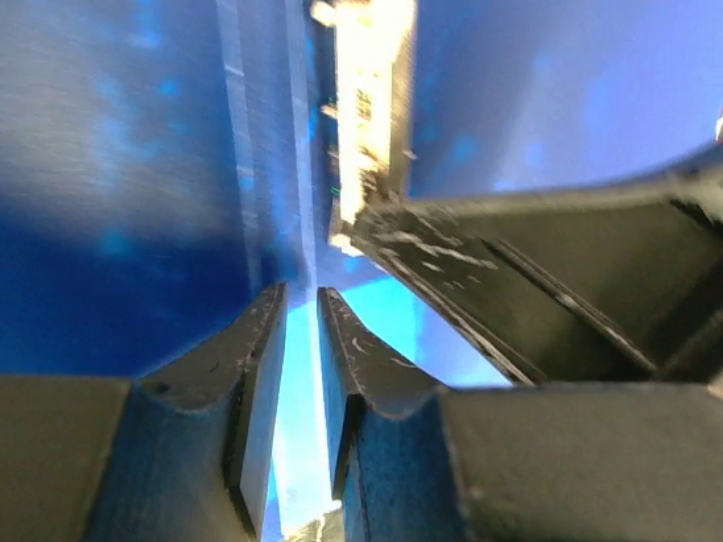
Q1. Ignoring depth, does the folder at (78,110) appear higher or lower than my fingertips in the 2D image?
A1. Higher

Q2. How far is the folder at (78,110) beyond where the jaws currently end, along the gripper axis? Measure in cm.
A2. 0.7

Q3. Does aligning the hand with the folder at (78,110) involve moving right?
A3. No

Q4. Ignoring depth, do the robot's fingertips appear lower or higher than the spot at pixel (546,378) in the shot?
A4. Higher

